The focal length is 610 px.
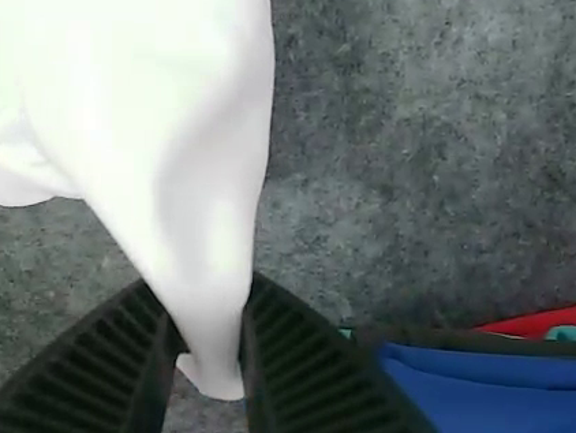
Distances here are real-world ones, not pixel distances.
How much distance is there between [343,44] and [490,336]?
0.121 meters

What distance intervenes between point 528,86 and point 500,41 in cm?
2.1

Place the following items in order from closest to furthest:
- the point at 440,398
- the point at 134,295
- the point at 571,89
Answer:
the point at 134,295
the point at 440,398
the point at 571,89

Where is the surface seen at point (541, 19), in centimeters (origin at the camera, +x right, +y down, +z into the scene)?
(9.0, -7.0, 22.0)

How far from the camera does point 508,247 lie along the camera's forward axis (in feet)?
0.855

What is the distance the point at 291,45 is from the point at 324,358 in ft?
0.451

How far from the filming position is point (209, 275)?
0.126m

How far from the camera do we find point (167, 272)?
0.122 m

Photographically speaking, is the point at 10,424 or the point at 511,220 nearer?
the point at 10,424

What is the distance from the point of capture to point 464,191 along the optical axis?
0.247 m

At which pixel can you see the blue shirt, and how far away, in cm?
(530, 421), 21.6 cm

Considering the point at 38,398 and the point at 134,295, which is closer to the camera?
the point at 38,398

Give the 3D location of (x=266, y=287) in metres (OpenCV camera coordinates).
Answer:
(-0.004, 0.014, 0.126)

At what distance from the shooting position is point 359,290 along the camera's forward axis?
0.858ft

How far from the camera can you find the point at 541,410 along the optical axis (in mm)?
216

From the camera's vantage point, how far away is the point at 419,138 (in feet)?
0.768

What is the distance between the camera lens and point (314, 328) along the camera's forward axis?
111 mm

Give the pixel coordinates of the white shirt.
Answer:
[81,10]

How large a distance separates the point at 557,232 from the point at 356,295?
86 millimetres
